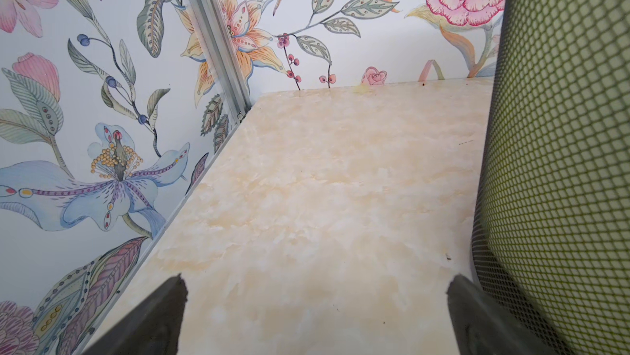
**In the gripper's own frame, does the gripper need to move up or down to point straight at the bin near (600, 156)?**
Up.

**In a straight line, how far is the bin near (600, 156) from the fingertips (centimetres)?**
Around 11.8 centimetres.

